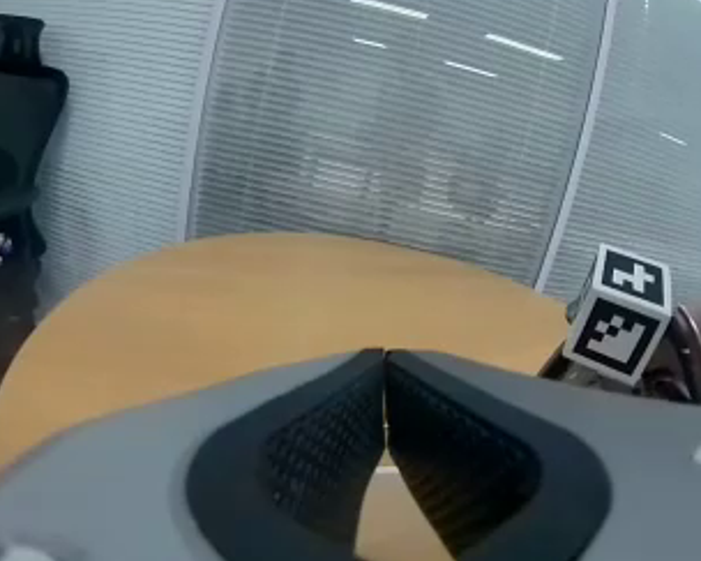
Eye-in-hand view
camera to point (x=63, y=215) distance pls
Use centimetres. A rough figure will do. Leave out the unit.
105
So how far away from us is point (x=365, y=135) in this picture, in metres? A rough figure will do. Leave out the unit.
0.88
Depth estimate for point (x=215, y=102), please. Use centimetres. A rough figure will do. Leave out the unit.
87
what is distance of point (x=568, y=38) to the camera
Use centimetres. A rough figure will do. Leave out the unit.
72
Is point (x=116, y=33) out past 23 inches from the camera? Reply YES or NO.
YES
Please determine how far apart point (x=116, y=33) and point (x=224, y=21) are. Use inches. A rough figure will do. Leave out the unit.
15
